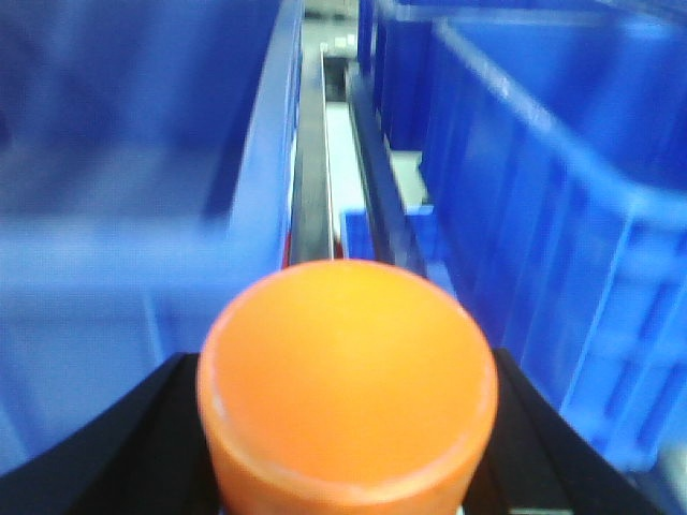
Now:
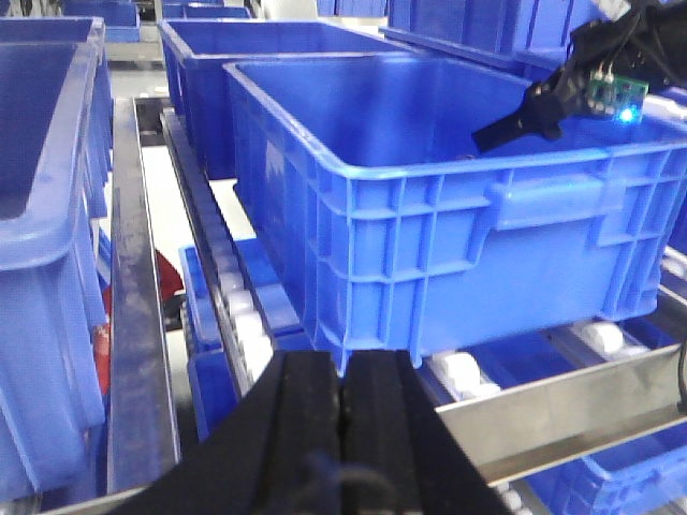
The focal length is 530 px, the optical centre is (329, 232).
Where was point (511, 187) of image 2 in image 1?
out of view
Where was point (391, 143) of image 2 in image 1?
[616, 128]
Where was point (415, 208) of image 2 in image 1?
out of view
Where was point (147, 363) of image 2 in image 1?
hidden
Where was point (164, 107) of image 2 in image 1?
[349, 62]
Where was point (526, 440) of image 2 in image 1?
out of view
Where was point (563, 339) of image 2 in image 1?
out of view
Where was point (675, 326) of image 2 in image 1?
out of view
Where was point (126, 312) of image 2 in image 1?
hidden
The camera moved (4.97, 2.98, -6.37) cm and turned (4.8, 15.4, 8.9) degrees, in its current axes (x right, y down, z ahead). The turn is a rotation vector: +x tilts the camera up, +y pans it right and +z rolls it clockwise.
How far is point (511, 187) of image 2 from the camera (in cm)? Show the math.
Same point in image 1: out of view, so can't triangulate
Depth by eye ≈ 35.7 cm
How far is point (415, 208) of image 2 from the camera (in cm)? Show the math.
Same point in image 1: out of view, so can't triangulate
Depth by eye ≈ 34.1 cm
